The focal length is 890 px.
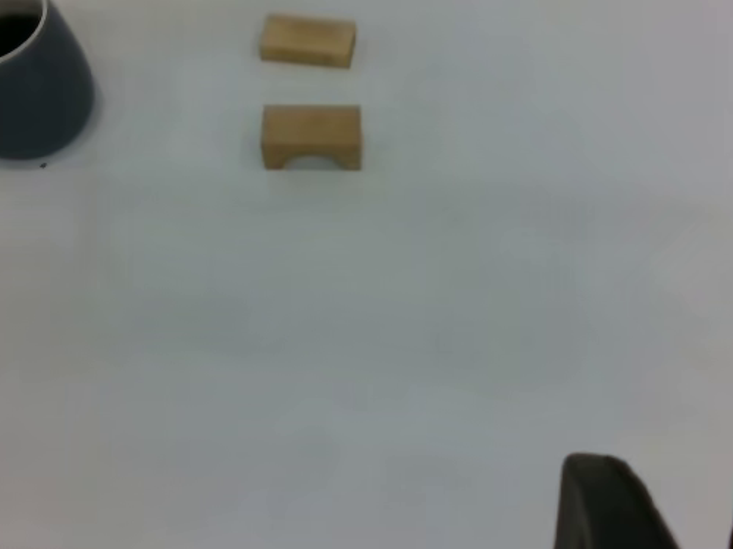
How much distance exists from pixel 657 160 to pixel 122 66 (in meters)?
0.346

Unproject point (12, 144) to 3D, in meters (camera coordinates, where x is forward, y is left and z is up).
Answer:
(0.530, 0.212, 0.078)

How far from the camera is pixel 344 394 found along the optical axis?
0.486 metres

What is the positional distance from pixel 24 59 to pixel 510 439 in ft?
1.100

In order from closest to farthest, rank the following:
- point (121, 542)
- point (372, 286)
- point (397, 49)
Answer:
point (121, 542) < point (372, 286) < point (397, 49)

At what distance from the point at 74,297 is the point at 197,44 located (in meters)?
0.197

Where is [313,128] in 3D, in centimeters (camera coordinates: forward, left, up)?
(53.7, 3.2, 8.8)

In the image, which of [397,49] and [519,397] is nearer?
[519,397]

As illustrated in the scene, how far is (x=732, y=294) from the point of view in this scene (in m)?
0.519

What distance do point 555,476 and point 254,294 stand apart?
192 millimetres

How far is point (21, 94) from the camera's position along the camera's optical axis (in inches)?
19.74

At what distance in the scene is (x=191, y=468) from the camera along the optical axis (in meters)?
0.466

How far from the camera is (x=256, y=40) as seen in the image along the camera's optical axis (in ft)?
1.963

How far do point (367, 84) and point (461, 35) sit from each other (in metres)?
0.075

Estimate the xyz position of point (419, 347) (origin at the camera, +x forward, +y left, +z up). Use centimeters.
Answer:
(50.0, -2.9, -4.1)

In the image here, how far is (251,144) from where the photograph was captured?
1.838ft

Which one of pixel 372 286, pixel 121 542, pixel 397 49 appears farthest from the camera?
pixel 397 49

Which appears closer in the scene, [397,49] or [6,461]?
[6,461]

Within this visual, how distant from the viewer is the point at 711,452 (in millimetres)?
476

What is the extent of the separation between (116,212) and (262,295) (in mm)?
107

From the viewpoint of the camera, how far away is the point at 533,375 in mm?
493

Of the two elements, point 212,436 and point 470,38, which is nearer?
point 212,436

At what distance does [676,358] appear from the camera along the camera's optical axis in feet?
1.639
